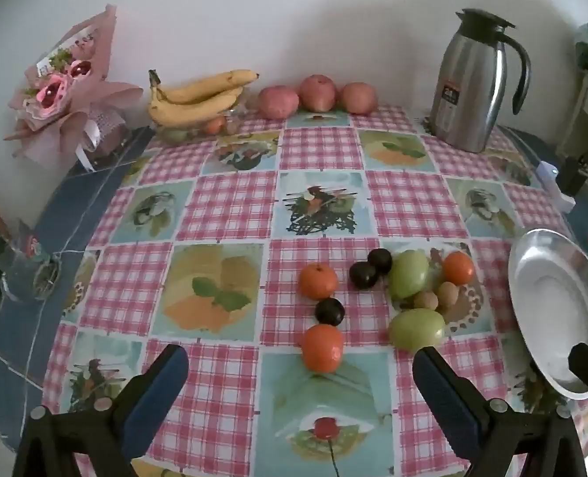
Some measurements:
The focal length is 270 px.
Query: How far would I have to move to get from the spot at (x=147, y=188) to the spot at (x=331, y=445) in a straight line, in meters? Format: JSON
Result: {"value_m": 0.428}
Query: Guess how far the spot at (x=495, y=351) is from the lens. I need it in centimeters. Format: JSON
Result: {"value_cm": 19.9}
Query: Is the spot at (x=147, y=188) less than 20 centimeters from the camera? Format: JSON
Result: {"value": false}
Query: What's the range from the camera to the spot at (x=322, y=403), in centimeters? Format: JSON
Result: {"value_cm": 19.2}
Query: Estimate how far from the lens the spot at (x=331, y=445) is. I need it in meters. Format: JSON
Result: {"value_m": 0.167}
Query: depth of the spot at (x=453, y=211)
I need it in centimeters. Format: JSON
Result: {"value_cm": 31.5}
